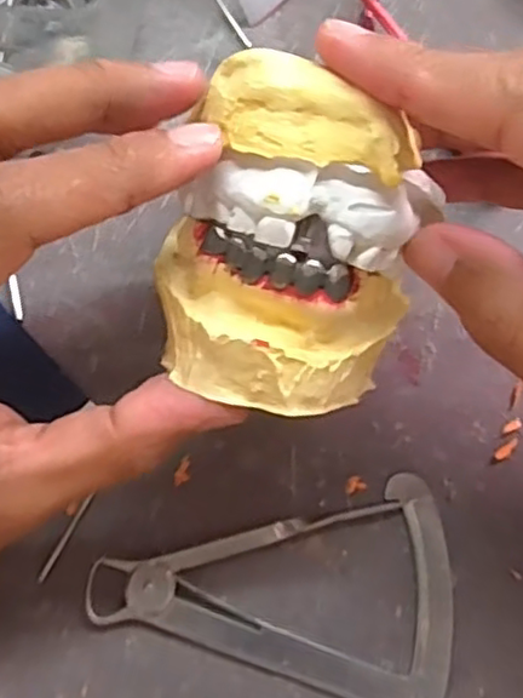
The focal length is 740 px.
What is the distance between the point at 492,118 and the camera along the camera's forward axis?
0.135 meters

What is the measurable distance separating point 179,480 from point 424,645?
80 mm

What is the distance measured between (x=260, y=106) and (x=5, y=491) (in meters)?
0.101

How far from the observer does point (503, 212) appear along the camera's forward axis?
0.821 ft

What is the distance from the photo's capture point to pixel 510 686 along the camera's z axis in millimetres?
216

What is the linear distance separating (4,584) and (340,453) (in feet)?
0.336

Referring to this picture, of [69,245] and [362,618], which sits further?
[69,245]

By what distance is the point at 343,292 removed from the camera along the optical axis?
0.541ft

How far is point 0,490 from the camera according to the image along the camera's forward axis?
0.170 metres

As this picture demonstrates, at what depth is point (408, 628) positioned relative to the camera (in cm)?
21.8

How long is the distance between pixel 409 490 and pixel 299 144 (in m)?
0.117

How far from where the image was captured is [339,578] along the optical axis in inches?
8.76

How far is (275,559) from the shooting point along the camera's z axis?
22.3 centimetres

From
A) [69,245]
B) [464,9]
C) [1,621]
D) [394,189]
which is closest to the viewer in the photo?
[394,189]

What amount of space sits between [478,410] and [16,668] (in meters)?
0.150

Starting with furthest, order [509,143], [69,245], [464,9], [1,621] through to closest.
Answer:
[464,9]
[69,245]
[1,621]
[509,143]

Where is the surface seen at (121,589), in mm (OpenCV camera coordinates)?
(-38, 64, 217)

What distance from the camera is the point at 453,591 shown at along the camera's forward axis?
22.0 cm

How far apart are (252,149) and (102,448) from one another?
0.240 ft

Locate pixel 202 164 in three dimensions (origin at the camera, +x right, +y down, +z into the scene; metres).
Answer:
(-0.012, -0.038, 0.149)

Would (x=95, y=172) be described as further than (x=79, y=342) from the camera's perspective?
No

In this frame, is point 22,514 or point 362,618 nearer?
point 22,514

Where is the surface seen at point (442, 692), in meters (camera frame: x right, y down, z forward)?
(0.048, 0.089, 0.214)
